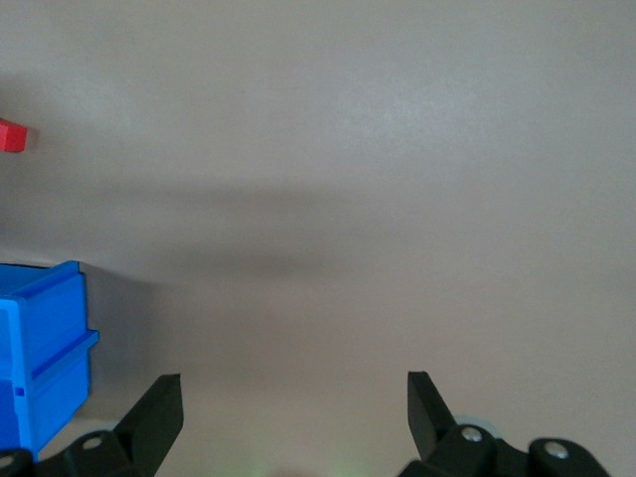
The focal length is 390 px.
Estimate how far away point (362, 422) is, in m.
0.630
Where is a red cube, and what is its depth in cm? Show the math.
Position in the image: (11, 135)
Edge pixels: (13, 123), (13, 152)
Span in pixels = 152 − 123 = 29 px
True span ≈ 4.0 cm
Distance from the camera = focal length × true span / span in pixels = 390 × 4.0 / 29 = 53.8 cm
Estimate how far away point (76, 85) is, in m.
0.530
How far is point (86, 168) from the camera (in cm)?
55.7
